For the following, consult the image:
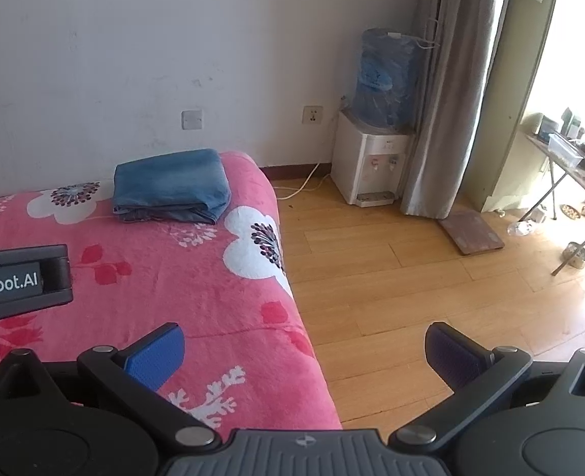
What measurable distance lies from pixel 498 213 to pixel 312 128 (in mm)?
1011

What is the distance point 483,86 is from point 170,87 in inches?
46.04

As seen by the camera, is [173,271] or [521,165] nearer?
[173,271]

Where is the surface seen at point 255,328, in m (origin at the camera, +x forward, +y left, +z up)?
(0.465, 0.048, -0.114)

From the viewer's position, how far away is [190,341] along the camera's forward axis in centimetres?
44.3

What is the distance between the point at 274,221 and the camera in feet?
2.279

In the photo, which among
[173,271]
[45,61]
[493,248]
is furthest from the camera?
[493,248]

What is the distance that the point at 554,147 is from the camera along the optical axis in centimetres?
120.8

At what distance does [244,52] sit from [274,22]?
0.169 metres

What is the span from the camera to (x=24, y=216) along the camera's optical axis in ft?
2.135

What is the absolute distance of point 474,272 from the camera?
1.360m

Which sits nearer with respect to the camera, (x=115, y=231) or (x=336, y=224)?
(x=115, y=231)

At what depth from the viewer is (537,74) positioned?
1.170 metres

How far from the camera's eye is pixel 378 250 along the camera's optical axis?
141.7 cm

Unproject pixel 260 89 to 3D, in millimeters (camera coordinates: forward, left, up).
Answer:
(1445, 134, 601)

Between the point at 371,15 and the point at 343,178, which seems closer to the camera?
the point at 371,15

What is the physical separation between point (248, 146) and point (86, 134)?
28.21 inches

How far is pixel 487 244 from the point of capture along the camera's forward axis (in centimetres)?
146.2

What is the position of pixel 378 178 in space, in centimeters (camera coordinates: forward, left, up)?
(154.9, -36.2, 25.0)

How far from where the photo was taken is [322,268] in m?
1.323

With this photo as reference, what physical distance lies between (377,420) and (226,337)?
2.195ft

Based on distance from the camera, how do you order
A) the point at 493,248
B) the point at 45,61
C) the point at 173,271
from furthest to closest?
1. the point at 493,248
2. the point at 45,61
3. the point at 173,271

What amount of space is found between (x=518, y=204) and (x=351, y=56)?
1.123 m
